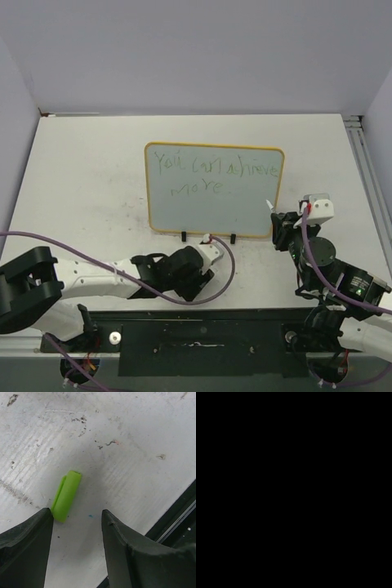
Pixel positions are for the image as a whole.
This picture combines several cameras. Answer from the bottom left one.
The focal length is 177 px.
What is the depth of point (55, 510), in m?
0.147
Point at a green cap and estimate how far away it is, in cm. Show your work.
Position in the image: (67, 494)
Edges: (56, 519), (74, 470)
Size in pixels = √((74 - 56)² + (519 - 470)²) = 52 px
Physical size ≈ 4.4 cm
Distance from the camera = focal length × physical size / size in pixels = 177 × 4.4 / 52 = 15.0 cm
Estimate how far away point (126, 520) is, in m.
0.158
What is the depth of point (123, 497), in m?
0.153
